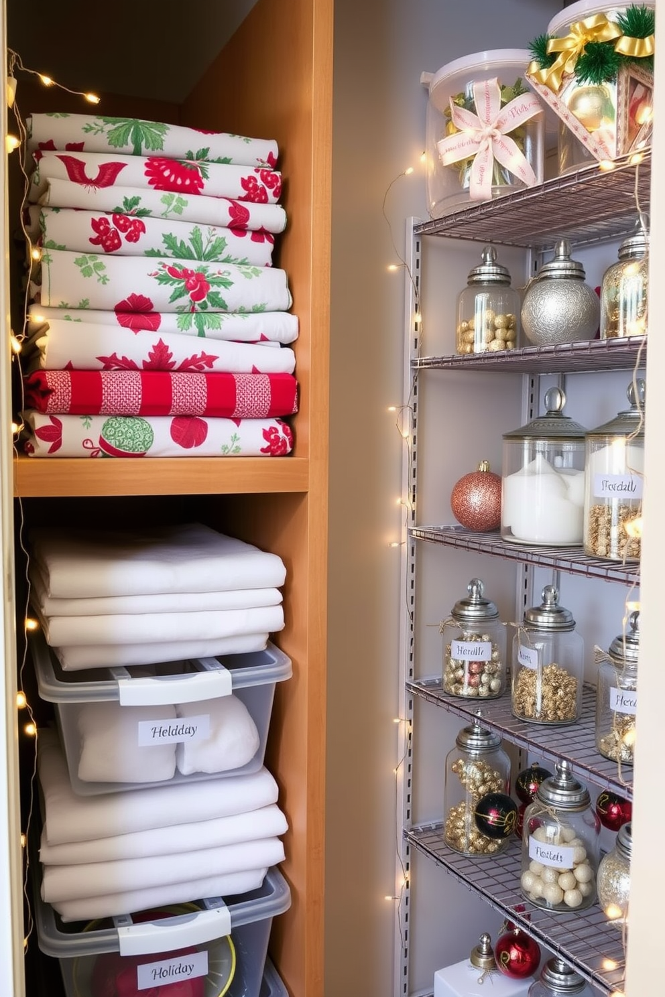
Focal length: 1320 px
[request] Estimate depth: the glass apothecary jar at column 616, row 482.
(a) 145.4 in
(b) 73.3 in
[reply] (b)
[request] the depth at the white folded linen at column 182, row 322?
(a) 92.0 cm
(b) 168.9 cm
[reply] (b)
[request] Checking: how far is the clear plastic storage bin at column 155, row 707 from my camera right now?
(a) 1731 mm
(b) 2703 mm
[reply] (a)
